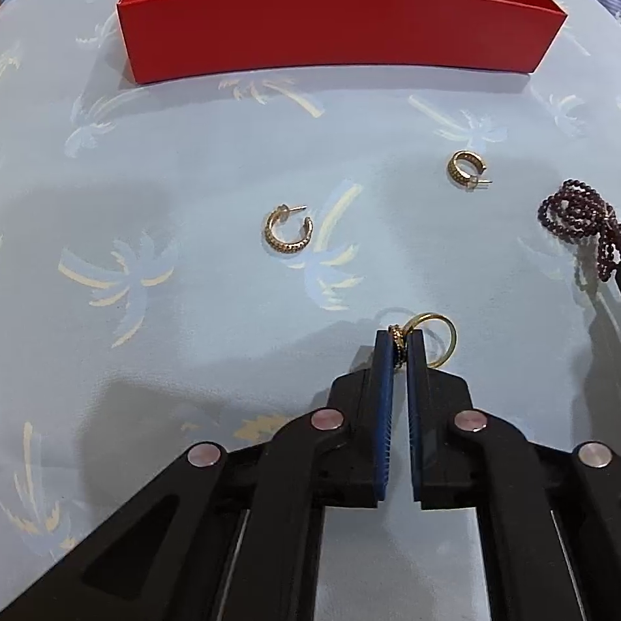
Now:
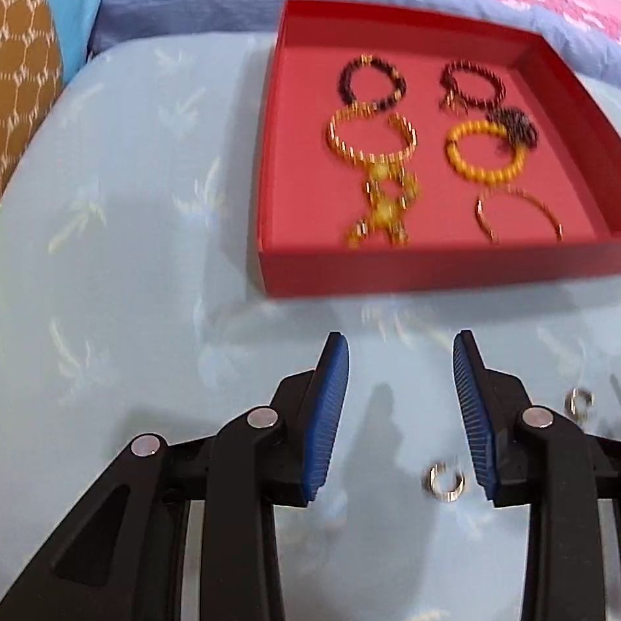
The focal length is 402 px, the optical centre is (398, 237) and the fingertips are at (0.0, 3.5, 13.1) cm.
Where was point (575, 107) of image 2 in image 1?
out of view
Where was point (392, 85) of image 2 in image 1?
out of view
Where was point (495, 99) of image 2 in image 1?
out of view
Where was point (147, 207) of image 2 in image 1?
[53, 48]
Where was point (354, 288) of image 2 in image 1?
[217, 67]
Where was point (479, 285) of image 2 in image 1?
[351, 63]
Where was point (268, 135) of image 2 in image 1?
out of view
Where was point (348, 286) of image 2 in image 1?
[211, 61]
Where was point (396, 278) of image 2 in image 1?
[258, 43]
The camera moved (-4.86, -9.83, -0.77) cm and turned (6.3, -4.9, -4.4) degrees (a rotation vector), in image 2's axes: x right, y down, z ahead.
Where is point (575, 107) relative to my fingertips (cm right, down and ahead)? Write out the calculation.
Match in image 1: out of view, so can't triangulate
Depth ≈ 29.9 cm
Right of the camera ≈ 14.6 cm
Down from the camera ≈ -10.8 cm
Offset = (right, down, depth) − fingertips = (14.6, -10.8, 29.9) − (0.0, 3.5, 13.1) = (14.6, -14.3, 16.8) cm
Between the fingers? no
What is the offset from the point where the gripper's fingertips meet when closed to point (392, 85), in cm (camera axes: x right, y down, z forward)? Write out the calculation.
Match in image 1: out of view, so can't triangulate
Depth ≈ 30.6 cm
Right of the camera ≈ -0.5 cm
Down from the camera ≈ -12.1 cm
Offset = (right, down, depth) − fingertips = (-0.5, -12.1, 30.6) − (0.0, 3.5, 13.1) = (-0.5, -15.6, 17.5) cm
Between the fingers? no
